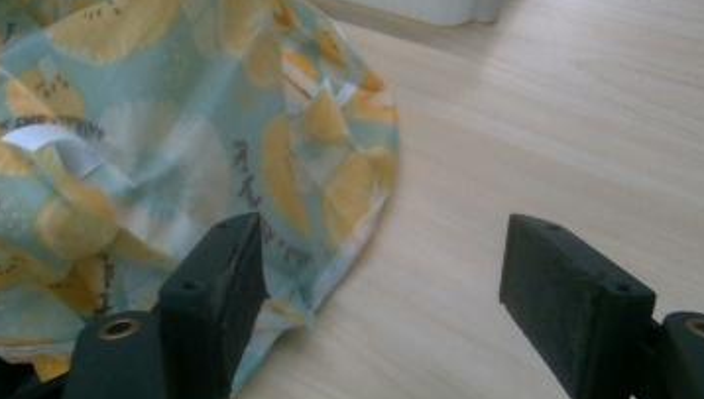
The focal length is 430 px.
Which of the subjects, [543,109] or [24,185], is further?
[543,109]

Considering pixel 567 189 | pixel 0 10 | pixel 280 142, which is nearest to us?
pixel 280 142

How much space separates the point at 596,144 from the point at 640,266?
0.197 feet

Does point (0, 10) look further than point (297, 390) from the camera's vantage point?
Yes

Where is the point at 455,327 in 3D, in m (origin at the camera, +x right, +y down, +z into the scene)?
(0.041, 0.050, 0.168)

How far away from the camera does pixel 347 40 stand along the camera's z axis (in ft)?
0.842

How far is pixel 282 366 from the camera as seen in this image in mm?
168

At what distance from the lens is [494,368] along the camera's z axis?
15.8cm

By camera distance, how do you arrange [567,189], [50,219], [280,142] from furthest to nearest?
[567,189] → [280,142] → [50,219]

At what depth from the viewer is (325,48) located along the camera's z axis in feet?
0.758

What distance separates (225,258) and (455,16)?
21.0 centimetres

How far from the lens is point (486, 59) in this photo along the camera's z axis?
23.5cm

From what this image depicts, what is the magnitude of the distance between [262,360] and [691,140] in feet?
0.693

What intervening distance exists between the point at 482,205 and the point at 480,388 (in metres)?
0.077

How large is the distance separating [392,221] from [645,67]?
15.3 centimetres

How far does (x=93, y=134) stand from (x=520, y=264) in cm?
12.5

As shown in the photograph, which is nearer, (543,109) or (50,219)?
(50,219)

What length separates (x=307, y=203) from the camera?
0.610 ft

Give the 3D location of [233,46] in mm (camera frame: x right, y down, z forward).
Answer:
(-40, -52, 145)

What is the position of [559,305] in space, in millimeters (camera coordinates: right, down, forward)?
(38, 20, 78)

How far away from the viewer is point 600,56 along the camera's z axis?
0.226 meters

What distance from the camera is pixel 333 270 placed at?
0.601 ft

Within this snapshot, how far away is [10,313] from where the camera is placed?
140 millimetres
